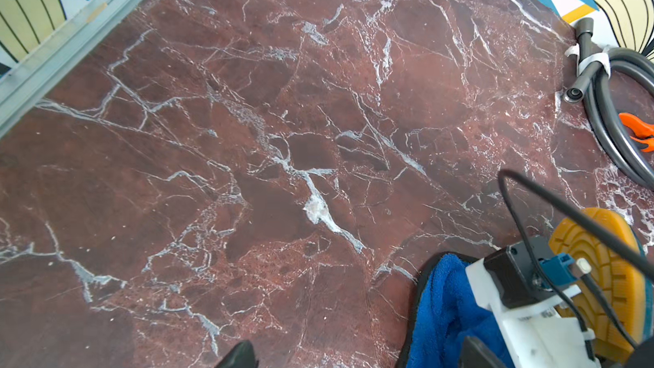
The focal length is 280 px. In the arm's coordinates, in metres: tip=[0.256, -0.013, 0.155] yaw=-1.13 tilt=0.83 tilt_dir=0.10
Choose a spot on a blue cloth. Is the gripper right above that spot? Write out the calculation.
Blue cloth: at (449, 318)
Where the gripper would land: (296, 312)
Error right in the image ≈ 0.135 m
Error up in the image ≈ -0.009 m
Image right, in the arm's axes = (cos(yaw), sin(yaw)) = (cos(-1.13), sin(-1.13)) = (0.427, -0.904)
Image up, in the arm's axes = (-sin(yaw), cos(yaw)) = (0.904, 0.427)
Move = error right × image right + error up × image up = 0.135 × (0.427, -0.904) + (-0.009) × (0.904, 0.427) = (0.050, -0.126) m
Goal = tip + move = (0.256, -0.013) + (0.050, -0.126) = (0.306, -0.139) m
Distance to move = √(0.050² + (-0.126)²) = 0.136 m
Lined up (within 0.02 m)? 0.136 ≥ 0.02, so no
